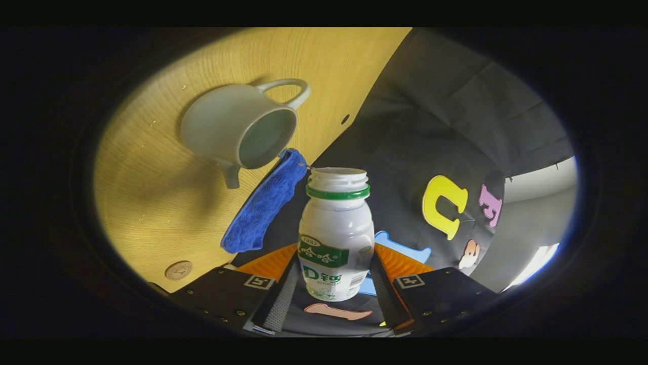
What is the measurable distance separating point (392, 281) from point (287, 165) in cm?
30.4

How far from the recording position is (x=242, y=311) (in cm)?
4.8

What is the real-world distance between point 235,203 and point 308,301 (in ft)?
1.372

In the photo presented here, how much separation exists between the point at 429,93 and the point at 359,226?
3.906 ft

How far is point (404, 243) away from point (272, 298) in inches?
21.49

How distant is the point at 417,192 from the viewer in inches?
22.66

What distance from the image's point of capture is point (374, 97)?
0.761 m

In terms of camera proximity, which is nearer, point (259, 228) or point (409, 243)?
point (259, 228)

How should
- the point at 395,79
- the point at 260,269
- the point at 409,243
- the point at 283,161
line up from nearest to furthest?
the point at 260,269 → the point at 283,161 → the point at 409,243 → the point at 395,79

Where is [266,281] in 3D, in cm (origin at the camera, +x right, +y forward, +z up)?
(-2.9, 7.7, -5.1)

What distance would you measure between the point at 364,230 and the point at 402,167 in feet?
2.065

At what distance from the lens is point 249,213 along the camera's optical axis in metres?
0.313

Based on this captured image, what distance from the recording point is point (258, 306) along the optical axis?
55 millimetres

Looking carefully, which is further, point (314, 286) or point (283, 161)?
point (283, 161)

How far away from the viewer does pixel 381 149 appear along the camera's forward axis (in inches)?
26.44

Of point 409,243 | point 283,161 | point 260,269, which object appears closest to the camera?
point 260,269

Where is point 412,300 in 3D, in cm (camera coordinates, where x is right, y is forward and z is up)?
(4.4, 5.5, -5.5)

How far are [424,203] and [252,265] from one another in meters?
0.637

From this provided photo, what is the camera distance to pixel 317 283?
0.120 m

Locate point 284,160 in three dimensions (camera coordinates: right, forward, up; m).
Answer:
(-0.071, 0.321, 0.085)

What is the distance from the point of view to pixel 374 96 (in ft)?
2.490

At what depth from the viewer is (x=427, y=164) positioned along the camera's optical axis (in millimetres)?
625

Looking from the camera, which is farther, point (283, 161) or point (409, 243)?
point (409, 243)
